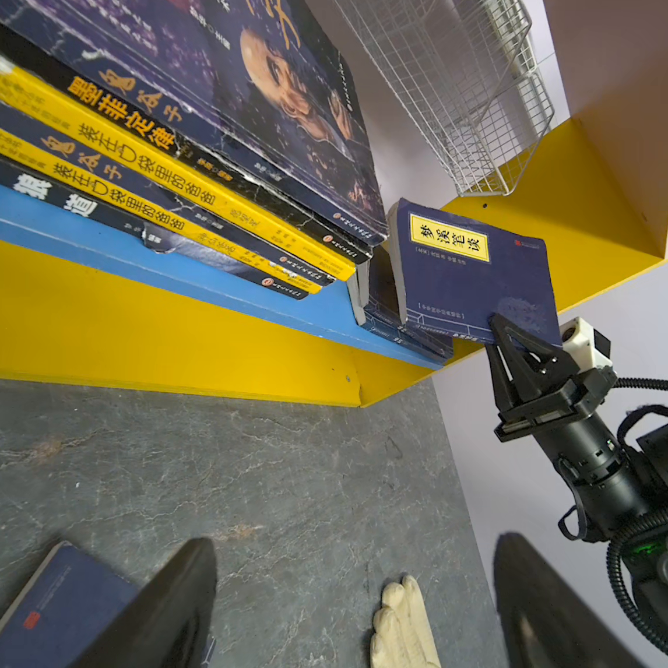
The vertical direction in the picture that takes the yellow title label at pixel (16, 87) to the book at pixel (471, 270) is down.
Horizontal move in the image needed to bring the book to the yellow title label: left.
